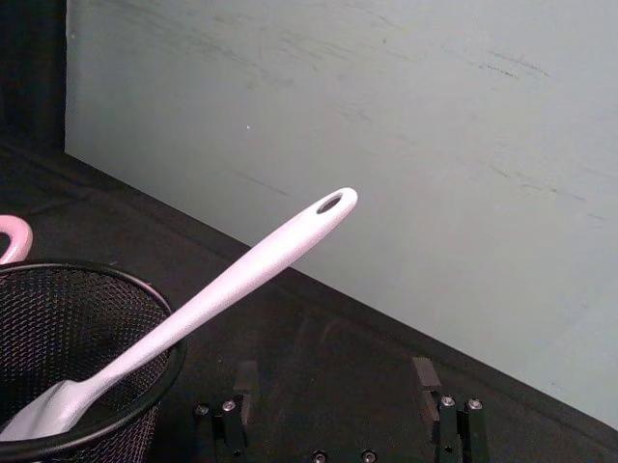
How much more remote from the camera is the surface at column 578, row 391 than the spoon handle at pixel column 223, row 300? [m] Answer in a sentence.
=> The extra depth of the surface at column 578, row 391 over the spoon handle at pixel column 223, row 300 is 0.541 meters.
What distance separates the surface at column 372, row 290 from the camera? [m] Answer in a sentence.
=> The depth at the surface at column 372, row 290 is 0.742 meters.
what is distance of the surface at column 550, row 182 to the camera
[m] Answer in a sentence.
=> The surface at column 550, row 182 is at a depth of 0.580 meters.
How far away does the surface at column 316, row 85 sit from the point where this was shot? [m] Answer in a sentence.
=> The camera sees the surface at column 316, row 85 at a depth of 0.637 meters.
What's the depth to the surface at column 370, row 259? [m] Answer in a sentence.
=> Along the camera's viewing axis, the surface at column 370, row 259 is 0.719 meters out.
